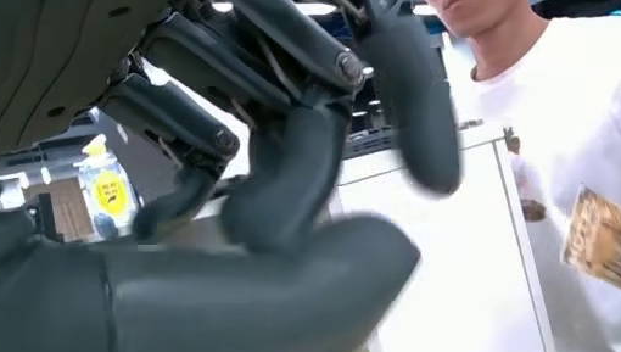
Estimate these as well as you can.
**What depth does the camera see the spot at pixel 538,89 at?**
26.4 in.

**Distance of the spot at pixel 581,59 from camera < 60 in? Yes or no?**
Yes.

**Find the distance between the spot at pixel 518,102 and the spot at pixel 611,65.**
4.8 in.

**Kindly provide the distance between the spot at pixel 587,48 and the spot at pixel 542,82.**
2.6 in.

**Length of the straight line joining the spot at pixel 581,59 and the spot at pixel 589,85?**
1.5 in.

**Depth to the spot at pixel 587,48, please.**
25.3 in.

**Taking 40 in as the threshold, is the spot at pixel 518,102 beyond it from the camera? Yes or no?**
No.

